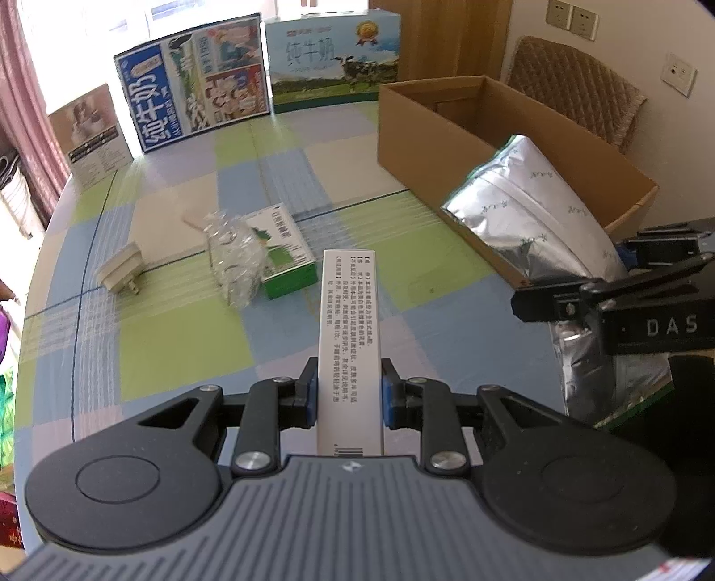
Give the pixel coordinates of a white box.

(x=350, y=331)

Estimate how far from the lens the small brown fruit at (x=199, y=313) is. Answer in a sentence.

I don't see any small brown fruit in this image.

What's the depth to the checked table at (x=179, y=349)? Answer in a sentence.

The camera is 29.2 cm from the checked table at (x=179, y=349).

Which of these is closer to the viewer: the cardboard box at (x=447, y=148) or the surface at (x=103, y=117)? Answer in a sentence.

It's the cardboard box at (x=447, y=148).

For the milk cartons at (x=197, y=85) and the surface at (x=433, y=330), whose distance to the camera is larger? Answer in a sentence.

I think the milk cartons at (x=197, y=85).

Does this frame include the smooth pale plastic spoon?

no

